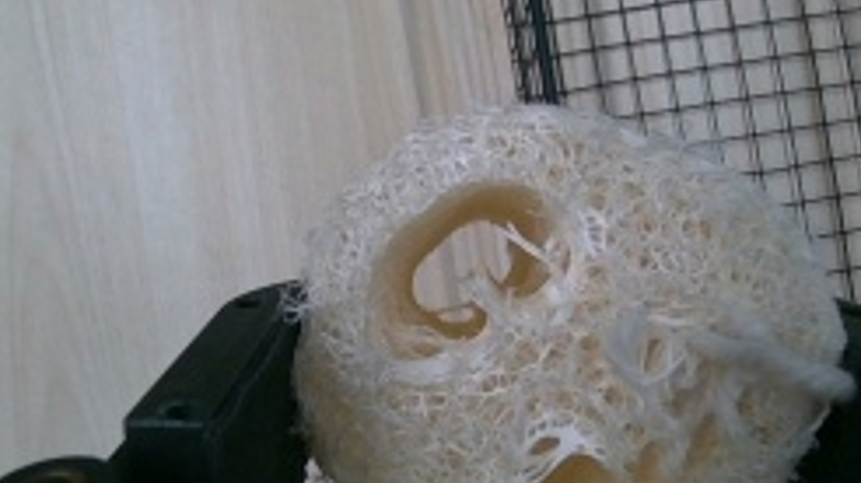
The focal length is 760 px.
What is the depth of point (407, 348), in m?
0.07
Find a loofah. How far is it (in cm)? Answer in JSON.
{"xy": [565, 407], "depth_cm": 7.1}
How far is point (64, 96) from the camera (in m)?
0.27
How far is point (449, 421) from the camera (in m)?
0.07
